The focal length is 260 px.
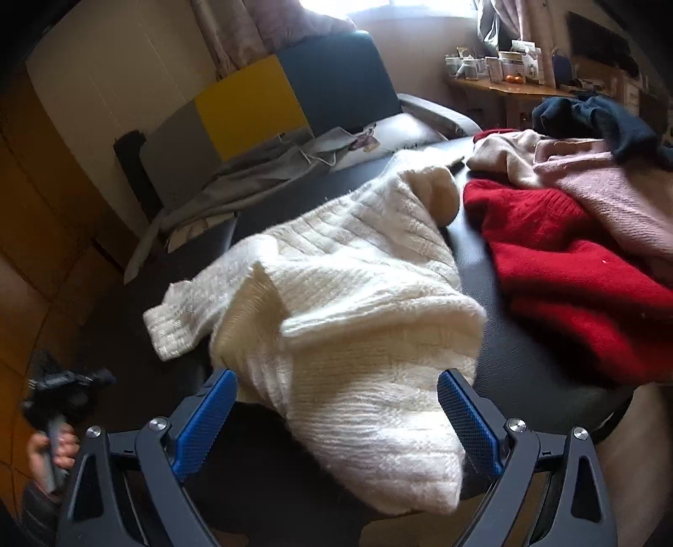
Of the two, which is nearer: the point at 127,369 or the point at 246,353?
the point at 246,353

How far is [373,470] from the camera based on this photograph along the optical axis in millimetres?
128

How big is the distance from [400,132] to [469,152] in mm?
409

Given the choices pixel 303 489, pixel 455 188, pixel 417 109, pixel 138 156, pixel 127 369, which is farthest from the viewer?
pixel 138 156

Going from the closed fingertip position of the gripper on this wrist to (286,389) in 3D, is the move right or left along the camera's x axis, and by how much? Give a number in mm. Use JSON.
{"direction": "left", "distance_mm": 40}

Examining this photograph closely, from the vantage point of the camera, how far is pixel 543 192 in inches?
8.76

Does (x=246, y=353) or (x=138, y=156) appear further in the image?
(x=138, y=156)

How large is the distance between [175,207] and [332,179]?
0.910 metres

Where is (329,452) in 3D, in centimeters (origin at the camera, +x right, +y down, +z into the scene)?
(-0.3, 10.2, 14.4)

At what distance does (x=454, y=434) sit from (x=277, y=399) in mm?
139

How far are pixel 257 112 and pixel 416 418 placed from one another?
1.088 m

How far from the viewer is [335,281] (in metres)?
0.215

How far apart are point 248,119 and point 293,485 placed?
1110mm

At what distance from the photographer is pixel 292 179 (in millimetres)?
735

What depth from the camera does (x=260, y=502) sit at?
185 mm

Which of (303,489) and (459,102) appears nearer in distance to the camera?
(303,489)

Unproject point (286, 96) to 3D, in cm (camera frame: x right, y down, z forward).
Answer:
(-18.6, -76.5, 77.1)

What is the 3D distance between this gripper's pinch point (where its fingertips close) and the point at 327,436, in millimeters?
59

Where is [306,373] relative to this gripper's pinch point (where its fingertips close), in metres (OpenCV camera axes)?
(-0.022, 0.020, 0.050)

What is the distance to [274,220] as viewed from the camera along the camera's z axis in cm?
46.9

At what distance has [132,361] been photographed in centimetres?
38.9

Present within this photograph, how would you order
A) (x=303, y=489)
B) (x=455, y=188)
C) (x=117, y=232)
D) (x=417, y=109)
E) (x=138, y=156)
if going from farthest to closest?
(x=117, y=232) → (x=138, y=156) → (x=417, y=109) → (x=455, y=188) → (x=303, y=489)

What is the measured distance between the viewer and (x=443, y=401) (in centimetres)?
10.3

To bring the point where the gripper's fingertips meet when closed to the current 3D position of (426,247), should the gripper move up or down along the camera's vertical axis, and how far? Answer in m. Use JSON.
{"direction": "up", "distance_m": 0.082}

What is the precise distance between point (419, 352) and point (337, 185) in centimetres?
39.1

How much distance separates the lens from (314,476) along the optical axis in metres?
0.191

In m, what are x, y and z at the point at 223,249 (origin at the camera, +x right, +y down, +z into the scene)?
(-0.221, -0.091, 0.479)
